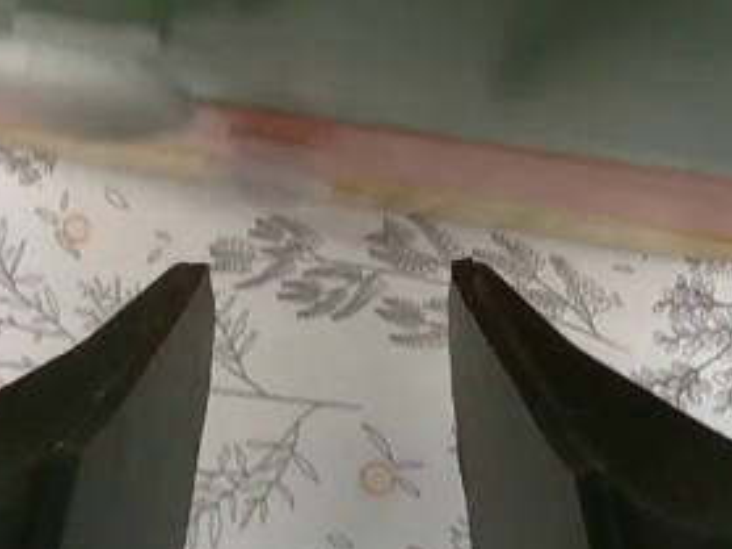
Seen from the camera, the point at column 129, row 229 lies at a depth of 28.7 centimetres.
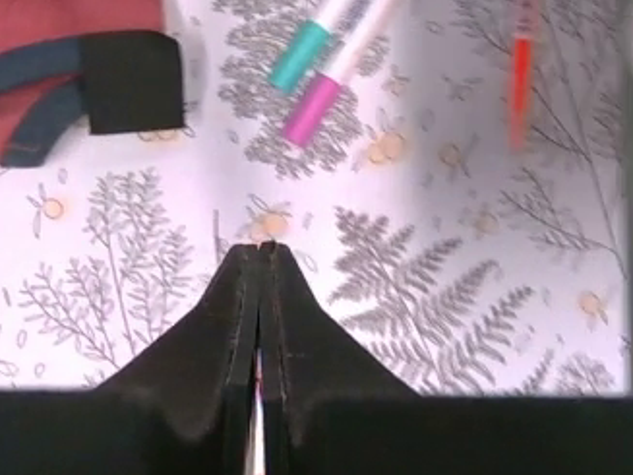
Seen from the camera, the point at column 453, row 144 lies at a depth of 32.4 centimetres.
